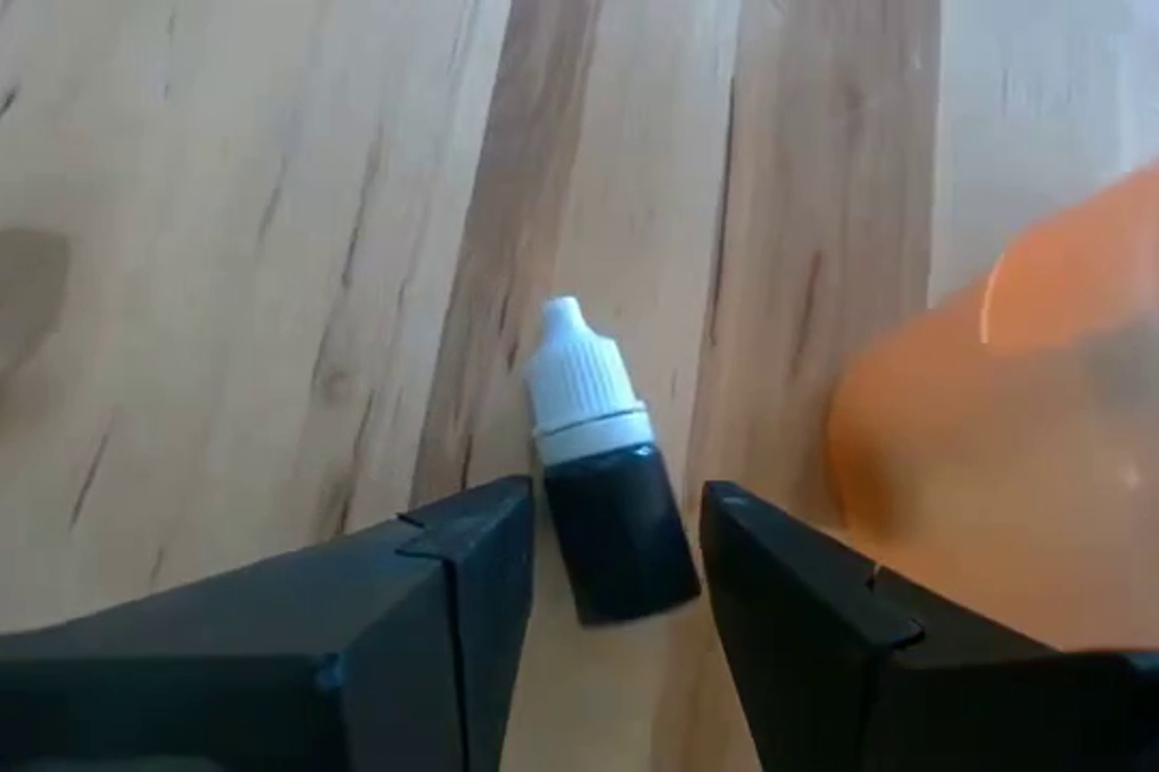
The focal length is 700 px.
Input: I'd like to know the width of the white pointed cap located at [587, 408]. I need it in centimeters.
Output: 1.4 cm
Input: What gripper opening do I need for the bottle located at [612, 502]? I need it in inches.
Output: 0.6 in
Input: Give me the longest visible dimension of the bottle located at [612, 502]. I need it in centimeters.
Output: 4.9 cm
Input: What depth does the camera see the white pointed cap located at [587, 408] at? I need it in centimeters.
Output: 10.0 cm
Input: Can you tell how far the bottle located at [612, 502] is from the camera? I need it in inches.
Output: 3.8 in
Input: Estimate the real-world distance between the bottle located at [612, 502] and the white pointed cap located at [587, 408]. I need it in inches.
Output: 0.5 in
